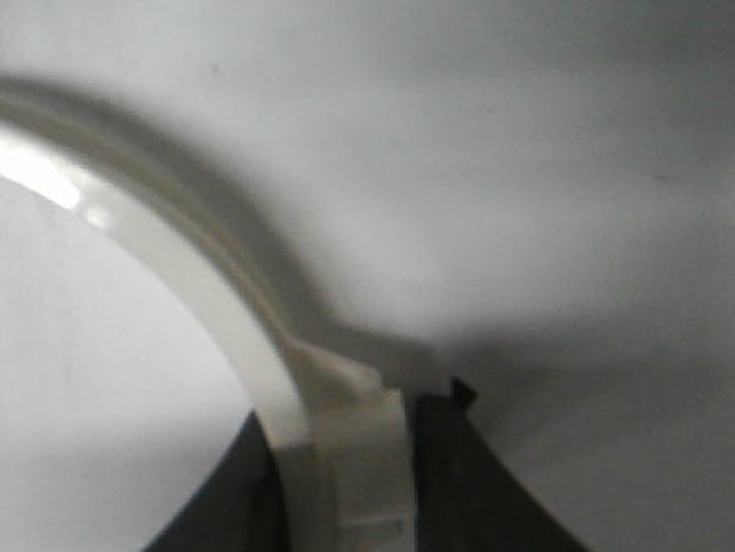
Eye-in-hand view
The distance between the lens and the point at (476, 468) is 0.094 m.
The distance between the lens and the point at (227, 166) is 0.121 m.
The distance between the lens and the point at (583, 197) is 0.121 m.
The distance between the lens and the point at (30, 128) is 0.092 m.
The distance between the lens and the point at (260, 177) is 0.121 m.
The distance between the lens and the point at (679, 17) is 0.115 m.
